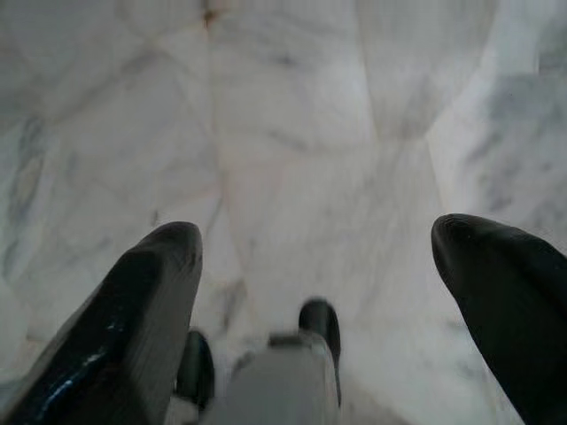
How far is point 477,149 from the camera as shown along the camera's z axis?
64.3cm

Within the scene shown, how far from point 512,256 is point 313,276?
23.97 inches

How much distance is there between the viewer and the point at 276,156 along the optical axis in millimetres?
726

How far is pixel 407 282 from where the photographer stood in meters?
0.63

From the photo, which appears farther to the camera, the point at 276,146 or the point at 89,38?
the point at 89,38

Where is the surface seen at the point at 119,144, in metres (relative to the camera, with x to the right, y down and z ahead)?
(-0.386, -0.151, 0.858)

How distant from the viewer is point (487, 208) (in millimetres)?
626

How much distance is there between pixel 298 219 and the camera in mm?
690

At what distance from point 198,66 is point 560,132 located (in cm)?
74.6

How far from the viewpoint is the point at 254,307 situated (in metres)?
0.68

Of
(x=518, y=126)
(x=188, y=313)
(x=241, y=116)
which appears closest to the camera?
(x=188, y=313)

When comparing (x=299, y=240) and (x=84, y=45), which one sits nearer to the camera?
(x=299, y=240)

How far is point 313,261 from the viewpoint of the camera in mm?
671

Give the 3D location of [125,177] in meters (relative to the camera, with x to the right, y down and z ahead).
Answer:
(-0.365, -0.071, 0.843)

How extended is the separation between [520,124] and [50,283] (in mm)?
1043

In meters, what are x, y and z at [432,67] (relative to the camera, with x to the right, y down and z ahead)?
(0.291, -0.267, 0.680)

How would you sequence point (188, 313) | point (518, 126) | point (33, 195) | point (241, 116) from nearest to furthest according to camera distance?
point (188, 313)
point (518, 126)
point (241, 116)
point (33, 195)

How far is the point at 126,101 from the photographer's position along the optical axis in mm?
868

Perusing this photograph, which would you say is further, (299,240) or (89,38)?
(89,38)

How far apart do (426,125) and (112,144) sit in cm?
70.5

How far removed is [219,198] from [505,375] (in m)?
0.69

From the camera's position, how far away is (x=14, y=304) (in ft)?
2.80

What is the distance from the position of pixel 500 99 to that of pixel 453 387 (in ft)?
1.68
